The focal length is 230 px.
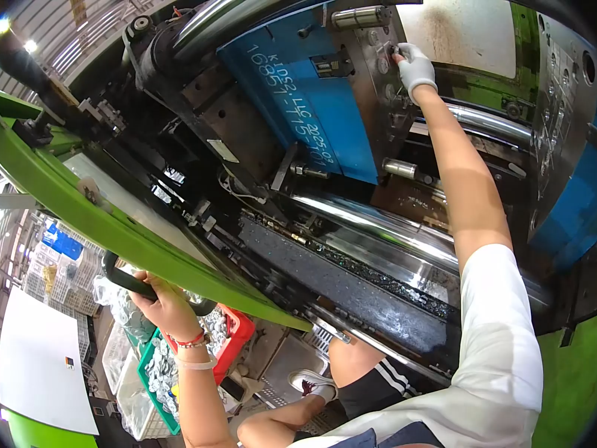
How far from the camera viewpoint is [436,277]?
43.2 centimetres

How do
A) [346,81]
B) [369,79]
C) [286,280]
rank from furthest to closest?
[286,280], [369,79], [346,81]

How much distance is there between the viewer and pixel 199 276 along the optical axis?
242mm

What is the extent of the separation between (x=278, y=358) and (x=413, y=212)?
3.119ft

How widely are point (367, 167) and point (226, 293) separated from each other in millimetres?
328

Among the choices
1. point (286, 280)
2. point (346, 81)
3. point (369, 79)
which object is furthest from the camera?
point (286, 280)

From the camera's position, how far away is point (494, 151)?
48.2 centimetres

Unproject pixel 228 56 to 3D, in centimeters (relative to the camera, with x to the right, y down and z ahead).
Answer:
(-11.4, -28.0, 29.5)

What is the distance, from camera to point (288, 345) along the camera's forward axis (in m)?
1.066

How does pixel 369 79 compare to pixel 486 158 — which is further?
pixel 486 158

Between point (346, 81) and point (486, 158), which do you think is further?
point (486, 158)

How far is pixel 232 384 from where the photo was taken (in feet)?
2.822

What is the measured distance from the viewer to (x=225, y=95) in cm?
34.5

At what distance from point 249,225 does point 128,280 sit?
1.867ft

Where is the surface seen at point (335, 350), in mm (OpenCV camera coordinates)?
(85, 286, 462)

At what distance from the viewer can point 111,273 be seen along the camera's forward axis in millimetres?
192

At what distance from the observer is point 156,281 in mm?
247

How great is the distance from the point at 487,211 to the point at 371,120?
0.739 ft

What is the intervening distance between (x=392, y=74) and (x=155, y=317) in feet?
1.802

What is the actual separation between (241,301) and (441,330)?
41.6cm

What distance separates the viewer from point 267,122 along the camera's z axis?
420mm

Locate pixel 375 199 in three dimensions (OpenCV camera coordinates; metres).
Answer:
(0.300, -0.098, 0.860)
